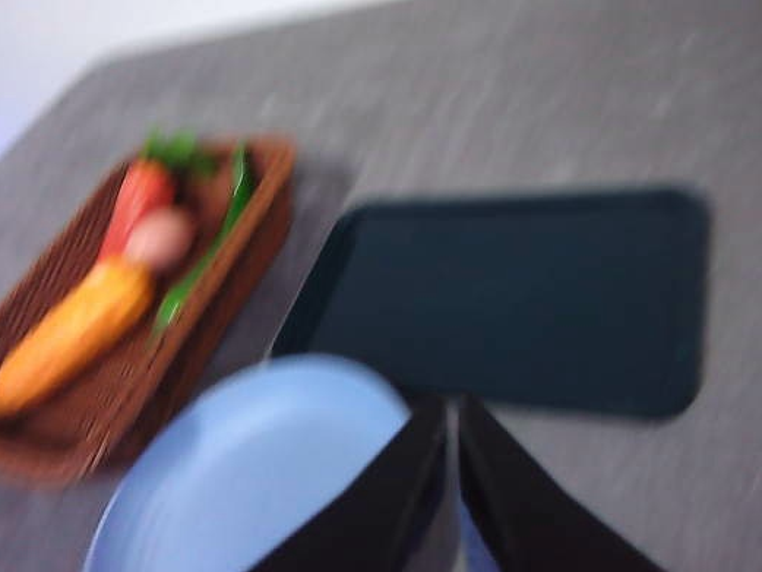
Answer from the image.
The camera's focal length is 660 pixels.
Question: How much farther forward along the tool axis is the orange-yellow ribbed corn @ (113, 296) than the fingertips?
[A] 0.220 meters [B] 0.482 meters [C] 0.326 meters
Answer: C

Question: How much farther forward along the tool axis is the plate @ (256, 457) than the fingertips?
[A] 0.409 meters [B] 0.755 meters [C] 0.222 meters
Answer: C

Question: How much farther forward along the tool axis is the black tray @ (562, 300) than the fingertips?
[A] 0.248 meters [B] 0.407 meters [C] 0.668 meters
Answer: A

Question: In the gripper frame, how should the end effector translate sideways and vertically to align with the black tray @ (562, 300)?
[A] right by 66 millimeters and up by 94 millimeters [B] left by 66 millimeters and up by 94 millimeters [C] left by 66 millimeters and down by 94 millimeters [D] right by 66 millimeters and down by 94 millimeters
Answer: D

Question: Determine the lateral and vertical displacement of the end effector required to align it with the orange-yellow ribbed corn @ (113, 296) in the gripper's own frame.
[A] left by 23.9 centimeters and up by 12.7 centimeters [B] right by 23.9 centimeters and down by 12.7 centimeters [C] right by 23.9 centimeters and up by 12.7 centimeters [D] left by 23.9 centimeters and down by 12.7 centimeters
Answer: D

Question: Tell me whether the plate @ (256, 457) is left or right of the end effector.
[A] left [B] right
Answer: A

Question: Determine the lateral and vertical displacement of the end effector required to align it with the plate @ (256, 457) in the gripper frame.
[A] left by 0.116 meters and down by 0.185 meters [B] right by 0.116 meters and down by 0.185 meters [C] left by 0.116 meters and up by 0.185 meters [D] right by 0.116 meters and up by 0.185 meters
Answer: A

